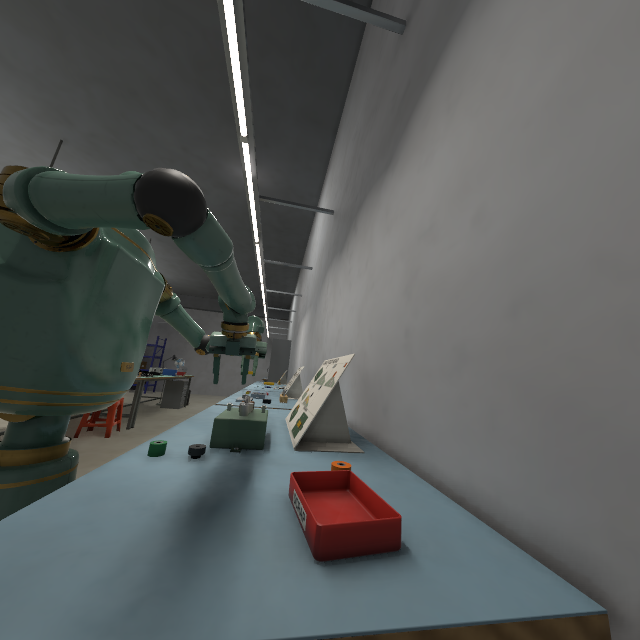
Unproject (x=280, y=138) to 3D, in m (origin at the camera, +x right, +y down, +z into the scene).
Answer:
(-0.443, -2.037, 2.745)

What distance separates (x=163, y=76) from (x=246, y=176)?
1555 mm

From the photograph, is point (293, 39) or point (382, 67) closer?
point (382, 67)

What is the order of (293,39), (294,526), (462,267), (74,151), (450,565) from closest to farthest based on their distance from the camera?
(450,565) < (294,526) < (462,267) < (293,39) < (74,151)

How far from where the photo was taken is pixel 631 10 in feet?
0.935

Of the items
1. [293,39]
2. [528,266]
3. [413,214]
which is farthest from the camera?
[293,39]

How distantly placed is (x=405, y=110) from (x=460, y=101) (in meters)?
0.402

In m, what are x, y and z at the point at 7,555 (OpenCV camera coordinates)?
(-0.297, 0.224, 0.232)

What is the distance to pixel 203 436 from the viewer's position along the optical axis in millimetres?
686

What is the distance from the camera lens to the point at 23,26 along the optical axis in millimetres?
1990

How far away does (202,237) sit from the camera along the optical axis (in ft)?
1.254

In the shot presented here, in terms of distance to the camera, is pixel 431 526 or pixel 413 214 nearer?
pixel 431 526

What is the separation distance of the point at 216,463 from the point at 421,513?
38.8cm

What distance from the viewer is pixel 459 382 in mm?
474

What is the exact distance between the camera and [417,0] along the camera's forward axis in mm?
915

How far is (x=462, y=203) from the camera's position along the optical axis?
530mm

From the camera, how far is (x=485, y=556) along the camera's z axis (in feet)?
0.953

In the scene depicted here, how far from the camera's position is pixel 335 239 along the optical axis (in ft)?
6.382

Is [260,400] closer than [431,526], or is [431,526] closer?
[431,526]

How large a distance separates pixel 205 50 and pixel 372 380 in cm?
295.4

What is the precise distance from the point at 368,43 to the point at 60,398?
8.167 ft

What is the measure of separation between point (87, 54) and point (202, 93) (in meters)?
0.934

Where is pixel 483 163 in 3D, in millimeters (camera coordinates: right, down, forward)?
(324, -310, 484)
